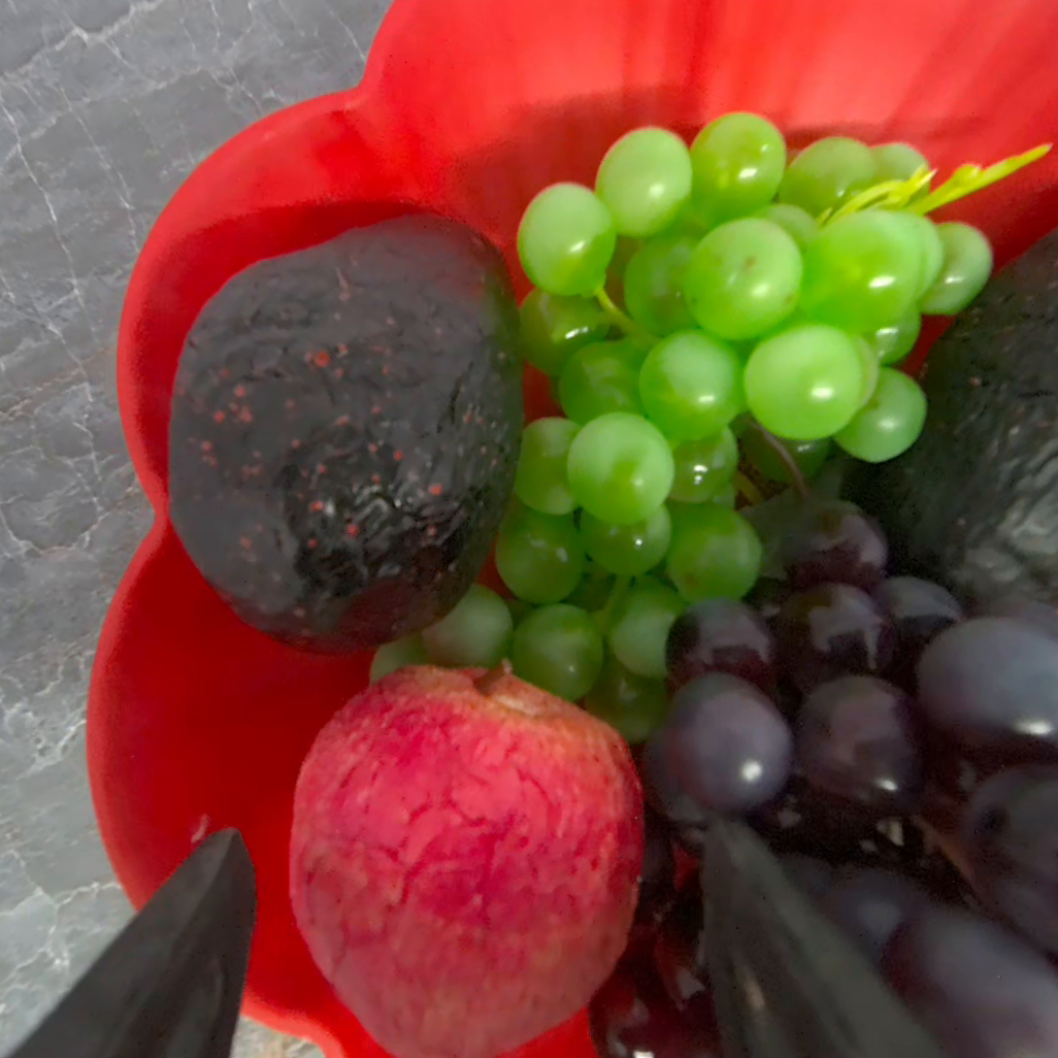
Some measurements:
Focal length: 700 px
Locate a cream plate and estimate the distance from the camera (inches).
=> Not in the image.
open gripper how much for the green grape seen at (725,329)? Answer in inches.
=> 0.7 inches.
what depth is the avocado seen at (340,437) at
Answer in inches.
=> 3.7 inches.
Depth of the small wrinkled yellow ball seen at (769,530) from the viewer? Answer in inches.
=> Not visible.
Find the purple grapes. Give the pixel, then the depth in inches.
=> (1014,779), 3.2 inches
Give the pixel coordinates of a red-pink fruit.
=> (467,865)
